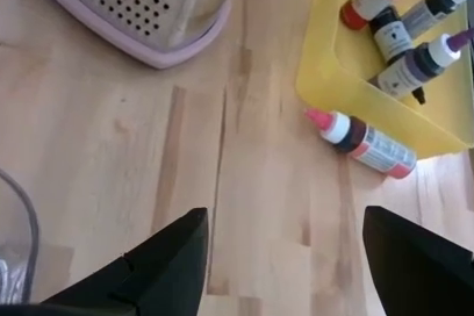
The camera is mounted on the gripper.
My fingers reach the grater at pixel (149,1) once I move 0.081 m left, 0.067 m up and 0.167 m forward.
